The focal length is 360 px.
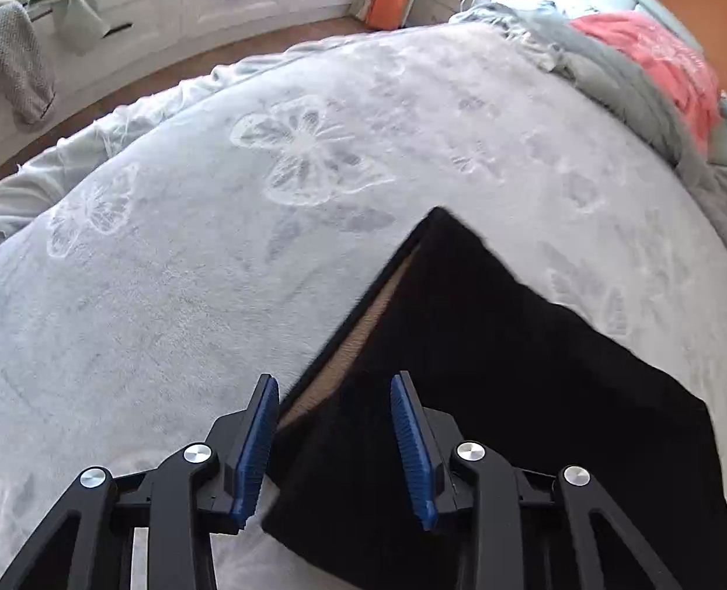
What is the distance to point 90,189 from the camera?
0.18 meters

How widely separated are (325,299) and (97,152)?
8.66 inches

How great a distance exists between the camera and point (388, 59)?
0.34 m

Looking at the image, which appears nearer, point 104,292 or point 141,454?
point 141,454

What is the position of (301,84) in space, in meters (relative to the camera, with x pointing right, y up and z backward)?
(-0.051, 0.183, -0.273)

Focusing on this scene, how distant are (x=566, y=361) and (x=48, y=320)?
0.27m

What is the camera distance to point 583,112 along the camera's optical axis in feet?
1.70

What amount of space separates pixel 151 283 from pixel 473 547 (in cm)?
17.7

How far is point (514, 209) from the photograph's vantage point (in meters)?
0.28

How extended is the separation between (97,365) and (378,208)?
7.35 inches

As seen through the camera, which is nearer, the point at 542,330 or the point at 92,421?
the point at 92,421

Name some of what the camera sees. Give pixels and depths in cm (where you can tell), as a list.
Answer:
- pink cloth [652,55]
- grey blanket [622,83]
- pale grey bedspread [173,276]: 16.7 cm

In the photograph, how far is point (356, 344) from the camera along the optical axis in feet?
0.56

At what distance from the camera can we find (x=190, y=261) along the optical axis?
17.4 cm

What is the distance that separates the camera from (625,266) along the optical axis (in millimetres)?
313

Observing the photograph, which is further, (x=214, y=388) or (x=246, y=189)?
(x=246, y=189)

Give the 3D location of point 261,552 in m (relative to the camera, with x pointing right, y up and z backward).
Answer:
(-0.043, -0.113, -0.125)

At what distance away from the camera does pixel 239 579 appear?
4.54 inches
